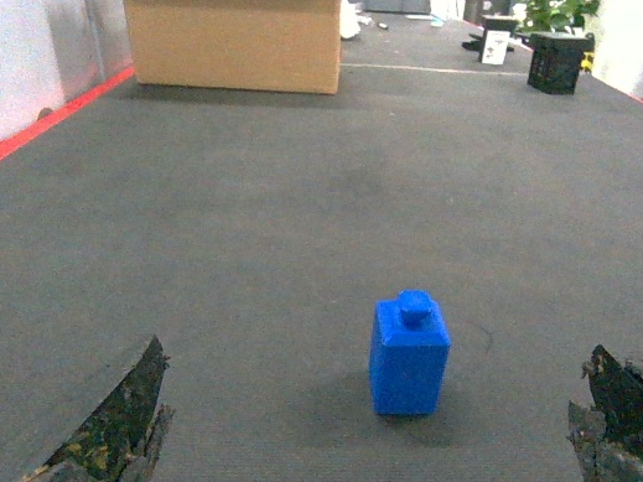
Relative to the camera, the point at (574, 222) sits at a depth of 63 cm.
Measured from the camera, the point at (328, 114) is 101 cm away.
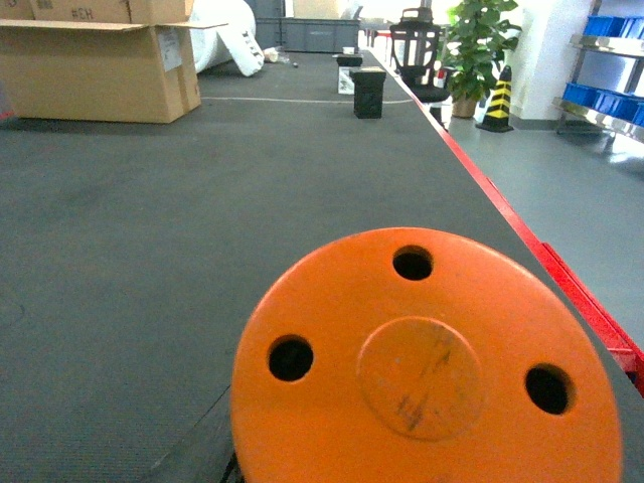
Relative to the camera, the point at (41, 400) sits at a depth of 36 cm.
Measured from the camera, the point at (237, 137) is 105 cm away.
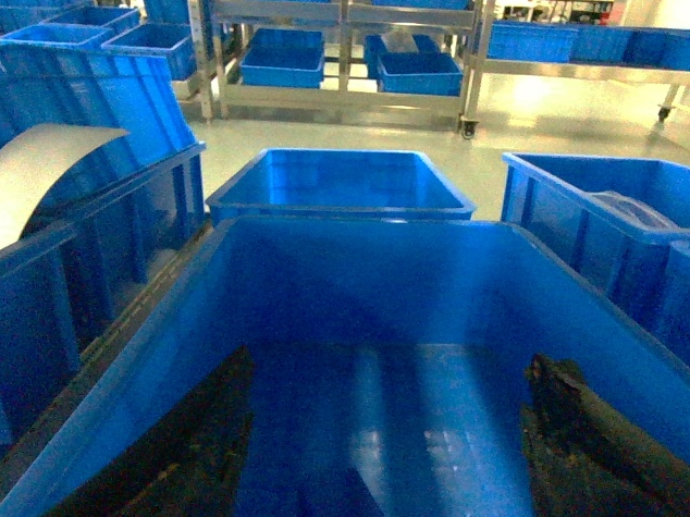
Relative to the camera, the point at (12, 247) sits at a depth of 37 cm.
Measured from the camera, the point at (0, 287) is 36 cm away.
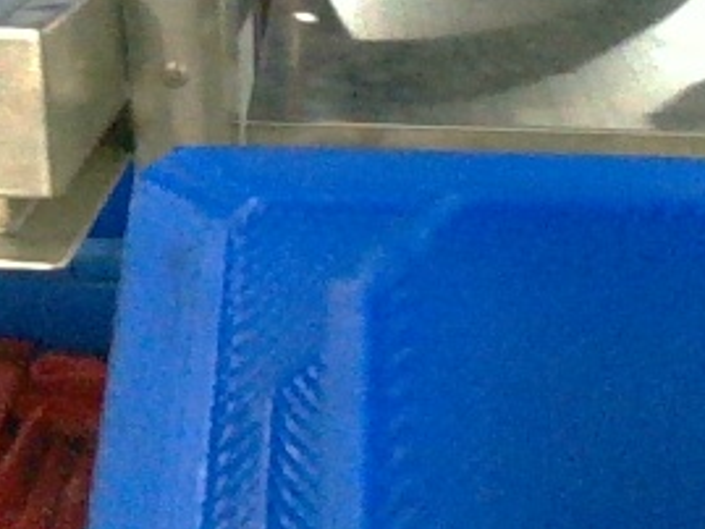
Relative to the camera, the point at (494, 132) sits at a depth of 65 cm.
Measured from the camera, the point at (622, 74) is 73 cm away.
